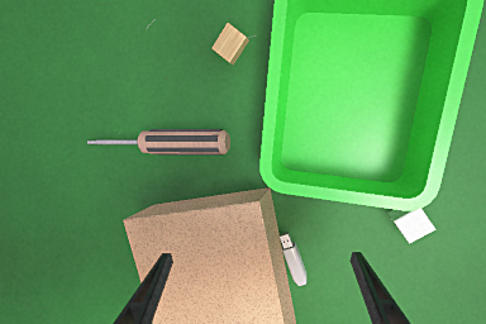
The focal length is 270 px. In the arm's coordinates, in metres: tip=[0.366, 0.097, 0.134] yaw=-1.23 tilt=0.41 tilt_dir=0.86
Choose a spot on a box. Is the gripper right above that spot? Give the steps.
Box: at (219, 285)
Going straight down, the gripper lands at: (285, 204)
Offset right in the picture ~ -0.046 m
Offset up in the picture ~ -0.057 m
Picture right, in the arm's axes = (cos(yaw), sin(yaw)) = (cos(-1.23), sin(-1.23)) = (0.334, -0.942)
Picture up, in the arm's axes = (-sin(yaw), cos(yaw)) = (0.942, 0.334)
Move = offset right * picture right + offset up * picture up = -0.046 * (0.334, -0.942) + (-0.057) * (0.942, 0.334) = (-0.069, 0.024) m
New position = tip + move = (0.366, 0.097) + (-0.069, 0.024) = (0.297, 0.121) m
Distance to move = sqrt((-0.069)**2 + 0.024**2) = 0.073 m
Lined up (within 0.02 m)? 0.073 >= 0.02, so no
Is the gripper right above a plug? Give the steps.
Plug: at (294, 260)
Going straight down, the gripper lands at: (285, 204)
Offset right in the picture ~ 0.010 m
Offset up in the picture ~ -0.046 m
Picture right, in the arm's axes = (cos(yaw), sin(yaw)) = (cos(-1.23), sin(-1.23)) = (0.334, -0.942)
Picture up, in the arm's axes = (-sin(yaw), cos(yaw)) = (0.942, 0.334)
Move = offset right * picture right + offset up * picture up = 0.010 * (0.334, -0.942) + (-0.046) * (0.942, 0.334) = (-0.040, -0.025) m
New position = tip + move = (0.366, 0.097) + (-0.040, -0.025) = (0.326, 0.072) m
Distance to move = sqrt((-0.040)**2 + (-0.025)**2) = 0.047 m
Lined up (within 0.02 m)? 0.047 >= 0.02, so no
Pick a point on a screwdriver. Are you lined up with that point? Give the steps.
Screwdriver: at (176, 142)
Going straight down, the gripper lands at: (285, 204)
Offset right in the picture ~ -0.090 m
Offset up in the picture ~ 0.054 m
Picture right, in the arm's axes = (cos(yaw), sin(yaw)) = (cos(-1.23), sin(-1.23)) = (0.334, -0.942)
Picture up, in the arm's axes = (-sin(yaw), cos(yaw)) = (0.942, 0.334)
Move = offset right * picture right + offset up * picture up = -0.090 * (0.334, -0.942) + 0.054 * (0.942, 0.334) = (0.021, 0.103) m
New position = tip + move = (0.366, 0.097) + (0.021, 0.103) = (0.387, 0.200) m
Distance to move = sqrt(0.021**2 + 0.103**2) = 0.105 m
Lined up (within 0.02 m)? 0.105 >= 0.02, so no
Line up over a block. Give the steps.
Block: at (411, 223)
Going straight down, the gripper lands at: (285, 204)
Offset right in the picture ~ 0.098 m
Offset up in the picture ~ -0.002 m
Picture right, in the arm's axes = (cos(yaw), sin(yaw)) = (cos(-1.23), sin(-1.23)) = (0.334, -0.942)
Picture up, in the arm's axes = (-sin(yaw), cos(yaw)) = (0.942, 0.334)
Move = offset right * picture right + offset up * picture up = 0.098 * (0.334, -0.942) + (-0.002) * (0.942, 0.334) = (0.031, -0.093) m
New position = tip + move = (0.366, 0.097) + (0.031, -0.093) = (0.397, 0.004) m
Distance to move = sqrt(0.031**2 + (-0.093)**2) = 0.098 m
Already lined up (within 0.02 m)? 0.098 >= 0.02, so no
